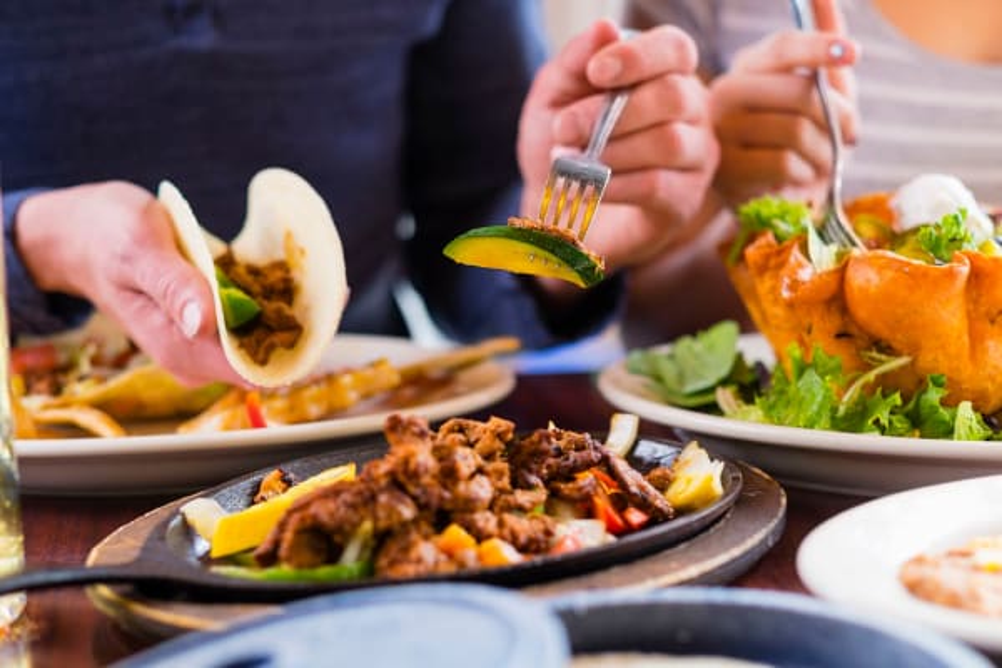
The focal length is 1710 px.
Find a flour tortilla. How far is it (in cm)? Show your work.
Pixel: (273, 241)
Endpoints: (251, 179), (313, 369)
Apparent size = sqrt((313 - 251)^2 + (369 - 179)^2) = 200 px
Real size ≈ 10.3 cm
Depth = focal length * real size / apparent size = 1710 * 10.3 / 200 = 88.1 cm
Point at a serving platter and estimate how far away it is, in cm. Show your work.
Pixel: (523, 575)
Endpoints: (87, 565), (779, 525)
Apparent size = sqrt((779 - 87)^2 + (565 - 525)^2) = 693 px
Real size ≈ 27.0 cm
Depth = focal length * real size / apparent size = 1710 * 27.0 / 693 = 66.6 cm
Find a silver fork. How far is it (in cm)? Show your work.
Pixel: (581, 176)
Endpoints: (558, 226), (622, 91)
Apparent size = sqrt((622 - 558)^2 + (226 - 91)^2) = 149 px
Real size ≈ 7.6 cm
Depth = focal length * real size / apparent size = 1710 * 7.6 / 149 = 87.2 cm
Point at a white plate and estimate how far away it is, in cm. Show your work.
Pixel: (239, 445)
Endpoints: (22, 488), (510, 371)
Apparent size = sqrt((510 - 22)^2 + (488 - 371)^2) = 502 px
Real size ≈ 25.0 cm
Depth = focal length * real size / apparent size = 1710 * 25.0 / 502 = 85.2 cm
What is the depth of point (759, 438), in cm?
81.0
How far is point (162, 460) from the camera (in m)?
0.840
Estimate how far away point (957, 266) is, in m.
0.815
